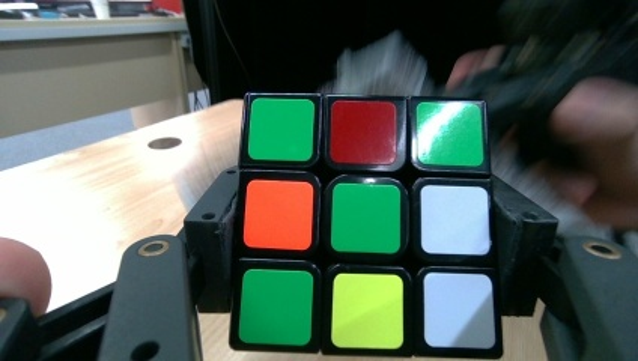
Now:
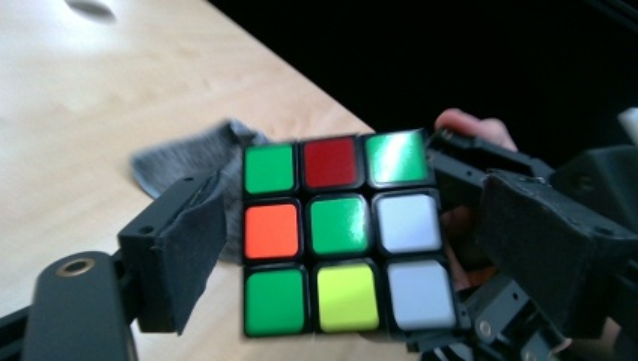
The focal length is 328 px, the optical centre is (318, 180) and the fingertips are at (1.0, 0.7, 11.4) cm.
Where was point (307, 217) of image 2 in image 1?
[327, 202]
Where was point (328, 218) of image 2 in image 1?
[354, 207]
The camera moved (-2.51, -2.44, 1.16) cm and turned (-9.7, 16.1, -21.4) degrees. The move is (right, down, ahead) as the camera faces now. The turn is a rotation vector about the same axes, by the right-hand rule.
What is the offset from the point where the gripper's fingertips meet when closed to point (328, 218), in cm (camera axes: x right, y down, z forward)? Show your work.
Same point in image 1: (354, 207)
Lens distortion: small
Without the rotation = (354, 207) rotated by (9.7, -16.1, 21.4) degrees = (261, 146)
Disparity in y = 146 - 218 = -72 px
Pixels from centre = 146 - 180 = -34 px
Depth = (focal length * move down - pixels from centre * move ahead) / disparity = (328 * (-2.44) - (-34) * 1.16) / (-72) = (-800.32 - (-39.44)) / (-72) = -760.88 / (-72) = 10.6 cm
Right of the camera = (x - centre x) * depth / focal length = (328 - 318) * 10.6 / 328 = 0.3 cm
Down from the camera = (y - centre y) * depth / focal length = (218 - 180) * 10.6 / 328 = 1.2 cm
From the fingertips = (right, down, depth) - fingertips = (0.3, 1.2, 10.6) - (1.0, 0.7, 11.4) = (-0.7, 0.5, -0.8) cm
Between the fingers? yes
